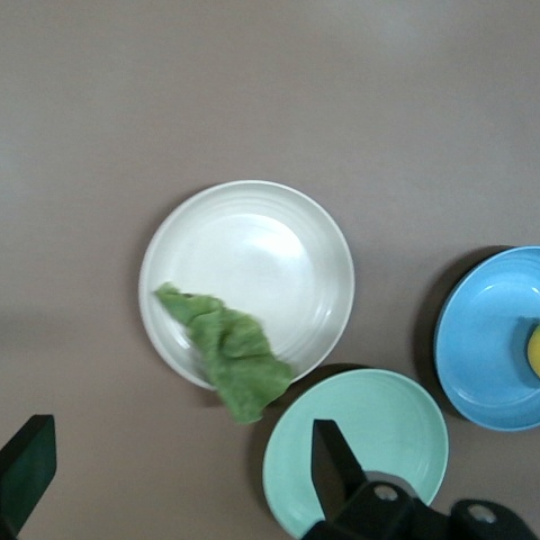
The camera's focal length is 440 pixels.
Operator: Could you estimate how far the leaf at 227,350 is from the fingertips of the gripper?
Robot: 24.7 cm
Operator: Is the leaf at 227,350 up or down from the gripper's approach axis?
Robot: down
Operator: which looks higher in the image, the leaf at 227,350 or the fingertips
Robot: the leaf at 227,350
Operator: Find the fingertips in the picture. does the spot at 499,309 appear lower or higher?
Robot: higher
